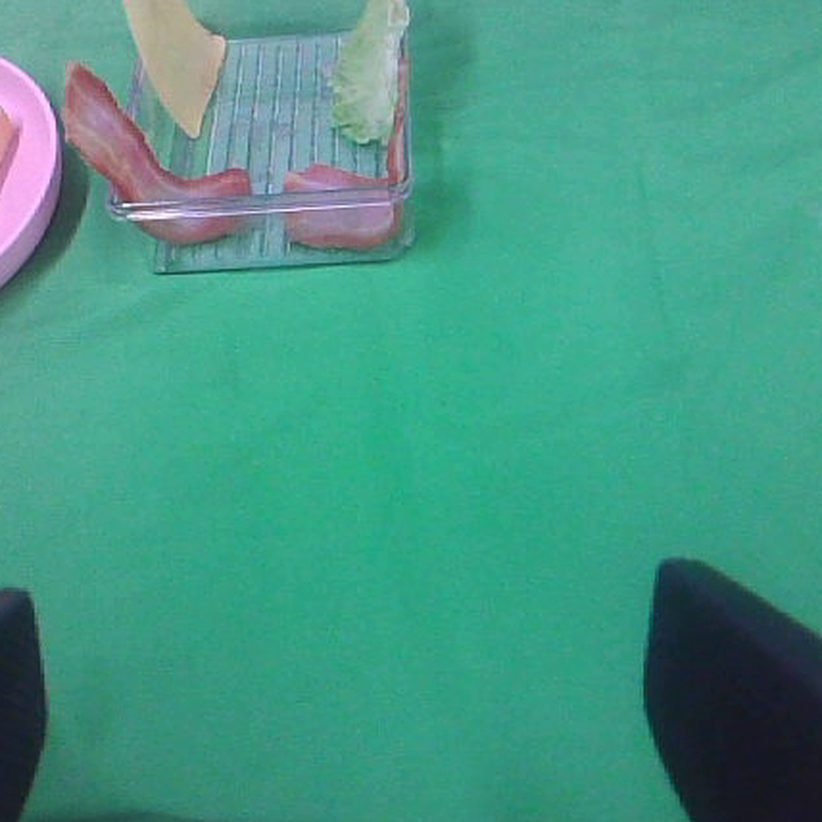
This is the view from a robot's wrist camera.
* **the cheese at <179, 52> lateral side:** Left.
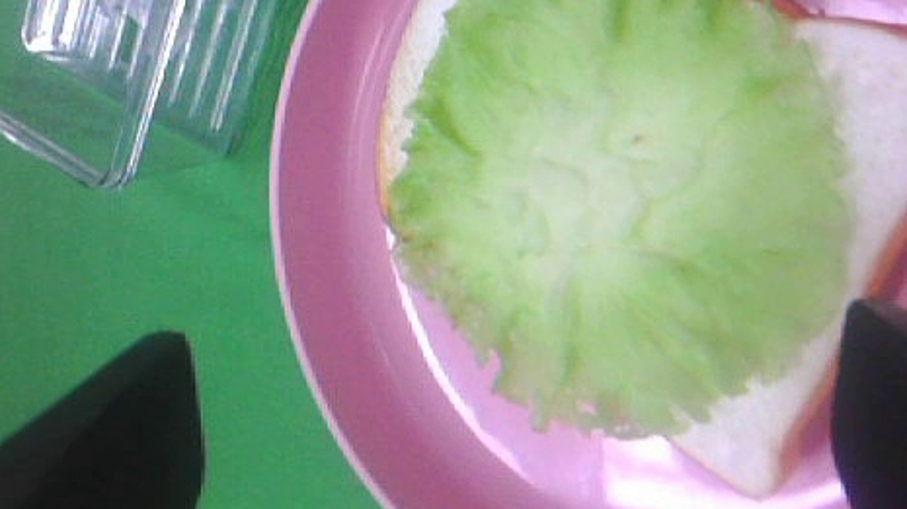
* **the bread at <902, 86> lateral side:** Right.
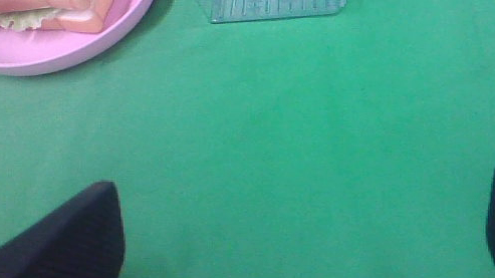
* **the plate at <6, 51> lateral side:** Left.
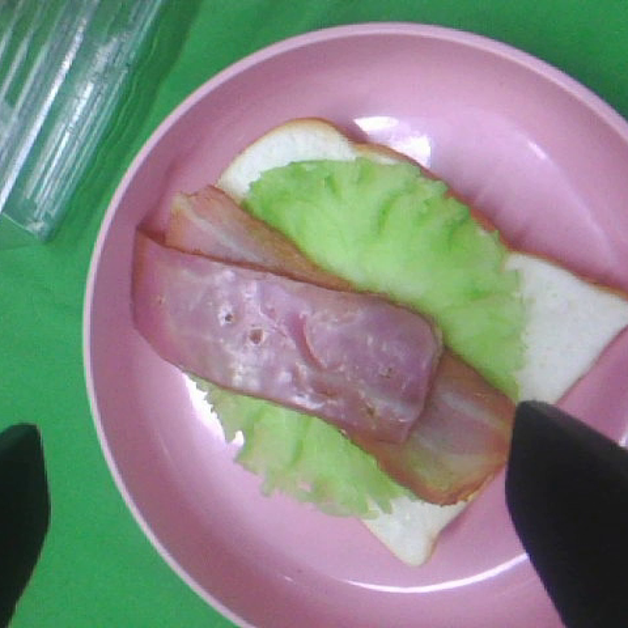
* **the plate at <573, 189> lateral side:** Right.
